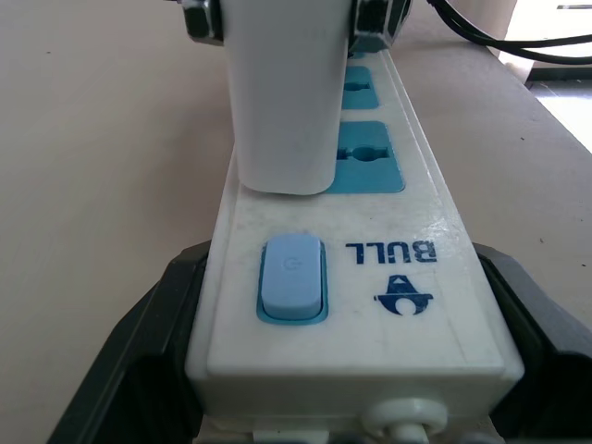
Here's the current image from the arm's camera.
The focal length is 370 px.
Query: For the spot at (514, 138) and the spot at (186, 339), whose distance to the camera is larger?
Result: The spot at (514, 138).
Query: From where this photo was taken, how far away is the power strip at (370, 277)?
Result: ~7.0 centimetres.
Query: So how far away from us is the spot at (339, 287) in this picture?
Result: ~6.9 centimetres.
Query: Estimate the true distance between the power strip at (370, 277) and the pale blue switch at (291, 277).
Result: ~1.5 centimetres.
